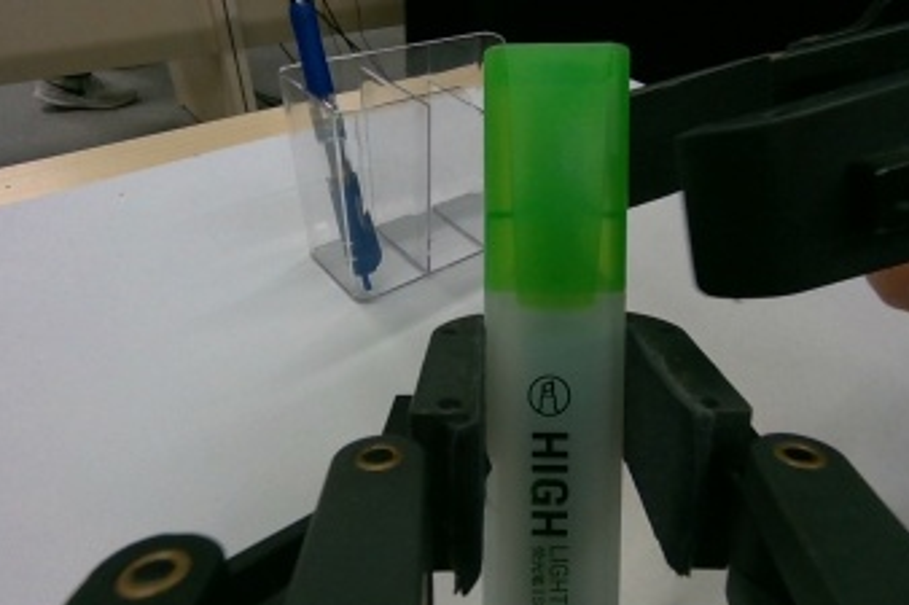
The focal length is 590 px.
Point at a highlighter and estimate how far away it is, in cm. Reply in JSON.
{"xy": [555, 114], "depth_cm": 7.7}
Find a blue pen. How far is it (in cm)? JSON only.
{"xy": [353, 219], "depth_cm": 27.1}
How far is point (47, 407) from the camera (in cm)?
23.8
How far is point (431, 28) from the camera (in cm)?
138.9
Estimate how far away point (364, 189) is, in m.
0.260
